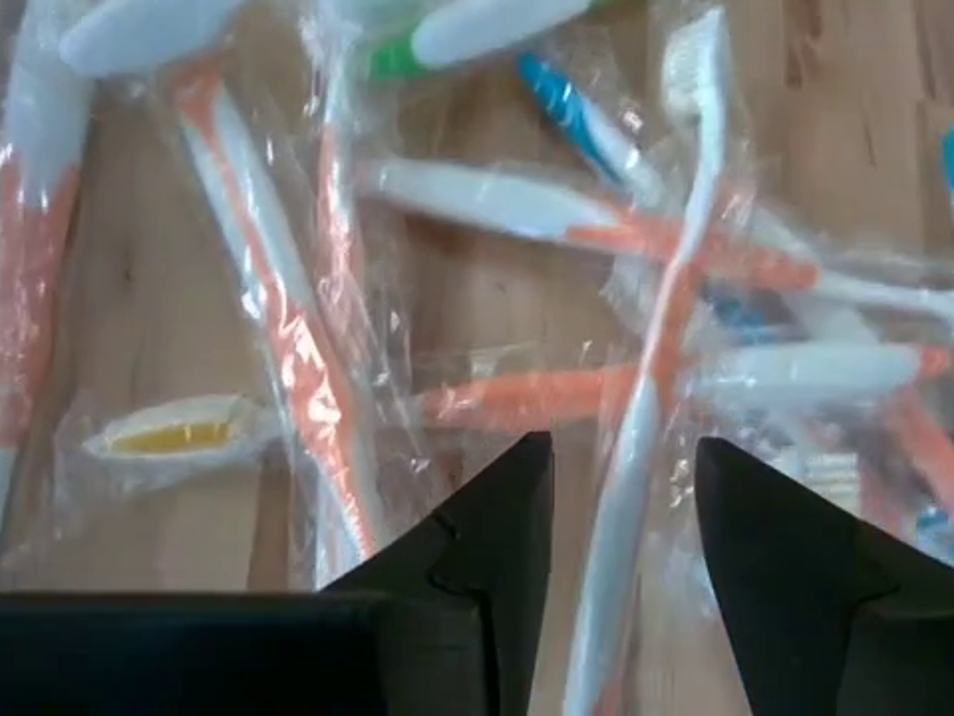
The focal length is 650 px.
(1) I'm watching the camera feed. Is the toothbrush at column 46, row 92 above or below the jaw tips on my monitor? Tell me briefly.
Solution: The toothbrush at column 46, row 92 appears above the jaw tips in the camera image.
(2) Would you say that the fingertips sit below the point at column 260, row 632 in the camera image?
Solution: No.
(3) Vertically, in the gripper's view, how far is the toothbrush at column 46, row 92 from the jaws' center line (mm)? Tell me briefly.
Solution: Jog 63mm up.
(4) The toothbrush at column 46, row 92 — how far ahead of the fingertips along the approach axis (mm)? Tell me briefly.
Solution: Roughly 52mm ahead of the tips.
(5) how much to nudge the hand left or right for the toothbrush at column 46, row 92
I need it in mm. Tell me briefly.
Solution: 123mm to the left, approximately.
